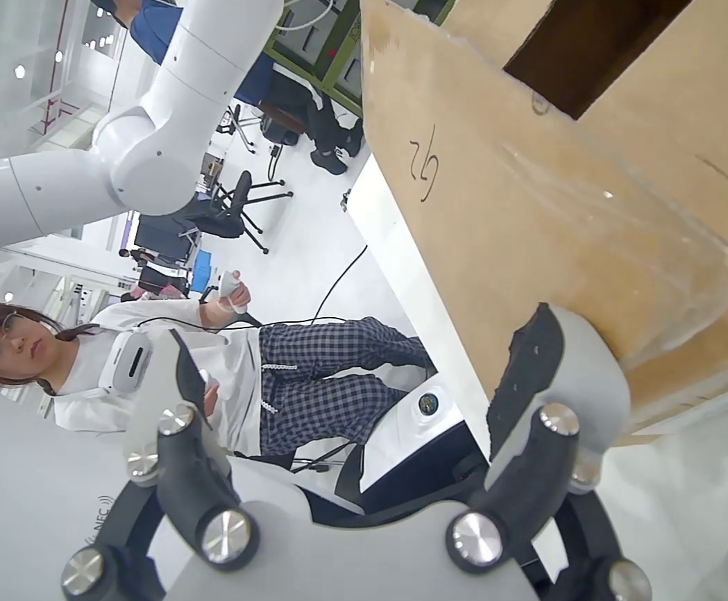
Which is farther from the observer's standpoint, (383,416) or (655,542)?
(383,416)

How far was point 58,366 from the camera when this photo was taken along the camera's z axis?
74.0 cm

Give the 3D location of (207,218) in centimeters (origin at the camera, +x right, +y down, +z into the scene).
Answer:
(-133.2, -68.9, 275.2)

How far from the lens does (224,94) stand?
35.3cm

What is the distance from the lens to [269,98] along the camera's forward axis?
1.596 metres

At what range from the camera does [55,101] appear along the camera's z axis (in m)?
4.762

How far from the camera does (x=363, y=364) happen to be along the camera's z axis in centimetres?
90.6

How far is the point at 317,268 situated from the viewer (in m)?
2.153

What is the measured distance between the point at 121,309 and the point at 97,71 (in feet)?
20.104

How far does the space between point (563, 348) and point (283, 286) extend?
2.549 metres

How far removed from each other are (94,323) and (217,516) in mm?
1031

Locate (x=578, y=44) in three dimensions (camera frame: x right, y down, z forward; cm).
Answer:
(18.8, -22.6, 27.3)

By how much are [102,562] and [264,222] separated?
3.389 meters

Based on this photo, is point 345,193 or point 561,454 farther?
point 345,193

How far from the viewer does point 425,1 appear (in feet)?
4.571

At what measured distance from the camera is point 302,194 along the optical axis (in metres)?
2.602

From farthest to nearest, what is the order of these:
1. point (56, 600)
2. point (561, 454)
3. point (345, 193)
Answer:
point (345, 193)
point (56, 600)
point (561, 454)
